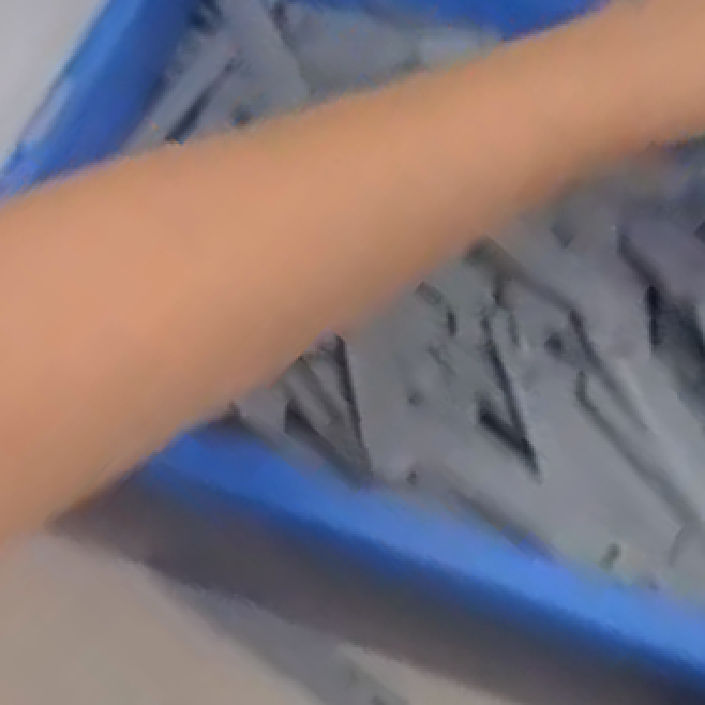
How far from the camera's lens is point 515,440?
0.50m

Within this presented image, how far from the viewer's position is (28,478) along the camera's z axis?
361 mm

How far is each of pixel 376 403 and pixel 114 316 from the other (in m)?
0.15

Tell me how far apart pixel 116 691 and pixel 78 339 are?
0.19 metres

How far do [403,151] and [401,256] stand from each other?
2.7 centimetres

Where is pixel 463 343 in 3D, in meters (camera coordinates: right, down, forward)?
(0.033, -0.003, 0.510)

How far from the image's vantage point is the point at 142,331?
1.205 ft

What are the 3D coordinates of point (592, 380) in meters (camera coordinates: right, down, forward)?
(0.072, 0.008, 0.514)

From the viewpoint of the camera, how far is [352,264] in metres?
0.40

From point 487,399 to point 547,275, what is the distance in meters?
0.05

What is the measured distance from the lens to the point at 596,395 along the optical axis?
511 millimetres

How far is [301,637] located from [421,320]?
0.10 m

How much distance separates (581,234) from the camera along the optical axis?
53.1cm

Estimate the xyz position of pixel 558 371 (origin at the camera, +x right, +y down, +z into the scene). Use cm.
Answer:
(6.2, 0.6, 51.1)

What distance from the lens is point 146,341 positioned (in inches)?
14.49

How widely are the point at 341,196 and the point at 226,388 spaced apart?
0.05 meters

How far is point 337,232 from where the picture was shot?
0.39 m

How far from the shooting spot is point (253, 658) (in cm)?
52.1
